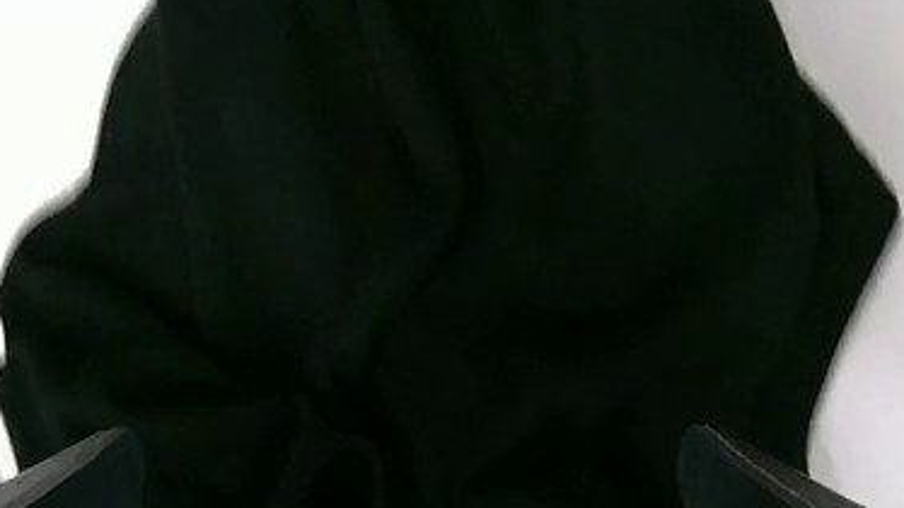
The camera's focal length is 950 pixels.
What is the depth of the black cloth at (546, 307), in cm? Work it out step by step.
Real size ≈ 20.2 cm
Edges: (51, 214), (828, 360)
Apparent size = sqrt((828 - 51)^2 + (360 - 214)^2) = 791 px
Distance from the camera = focal length * real size / apparent size = 950 * 20.2 / 791 = 24.3 cm
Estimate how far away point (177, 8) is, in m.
0.223
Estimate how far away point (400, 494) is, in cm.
23.8
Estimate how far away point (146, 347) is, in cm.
24.3
